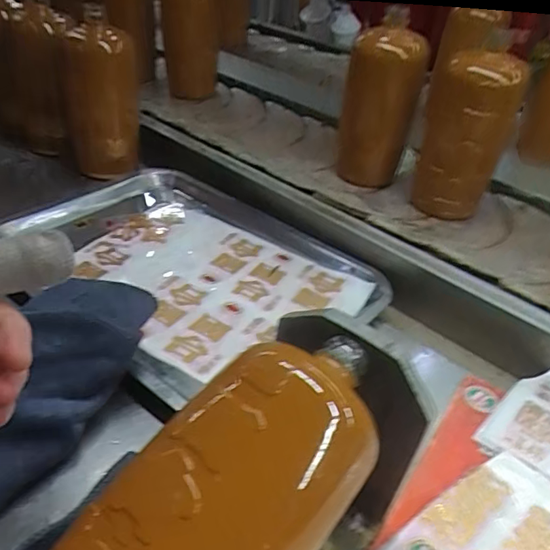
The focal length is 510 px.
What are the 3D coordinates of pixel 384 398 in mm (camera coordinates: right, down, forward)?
(58, 65, 271)

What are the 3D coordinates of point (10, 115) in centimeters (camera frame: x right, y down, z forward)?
(-37.0, -22.3, 72.0)

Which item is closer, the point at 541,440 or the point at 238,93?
the point at 541,440

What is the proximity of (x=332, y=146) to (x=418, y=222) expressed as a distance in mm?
191

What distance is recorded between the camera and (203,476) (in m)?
0.192

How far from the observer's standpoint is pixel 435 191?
22.91 inches

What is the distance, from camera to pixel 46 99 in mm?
605

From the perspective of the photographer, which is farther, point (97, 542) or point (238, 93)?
point (238, 93)

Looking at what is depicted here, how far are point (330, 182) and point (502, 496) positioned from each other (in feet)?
1.387

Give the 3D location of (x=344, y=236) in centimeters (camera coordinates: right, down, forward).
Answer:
(7.5, -4.2, 55.6)

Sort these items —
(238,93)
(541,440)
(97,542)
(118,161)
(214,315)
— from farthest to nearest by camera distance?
(238,93), (118,161), (214,315), (541,440), (97,542)

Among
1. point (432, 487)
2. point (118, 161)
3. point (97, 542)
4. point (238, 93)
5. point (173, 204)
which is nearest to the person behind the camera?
point (97, 542)

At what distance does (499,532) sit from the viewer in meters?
0.322

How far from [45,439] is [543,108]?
2.465 ft

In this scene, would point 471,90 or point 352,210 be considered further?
point 352,210

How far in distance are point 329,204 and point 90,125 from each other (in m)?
0.332

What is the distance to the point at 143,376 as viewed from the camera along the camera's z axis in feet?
1.252

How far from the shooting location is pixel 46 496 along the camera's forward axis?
319 mm

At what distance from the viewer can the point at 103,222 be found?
0.576 m

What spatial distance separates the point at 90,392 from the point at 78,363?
0.022 metres

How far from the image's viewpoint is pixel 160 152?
68.4 cm

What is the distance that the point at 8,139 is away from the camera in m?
0.744

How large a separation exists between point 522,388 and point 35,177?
63.6 cm
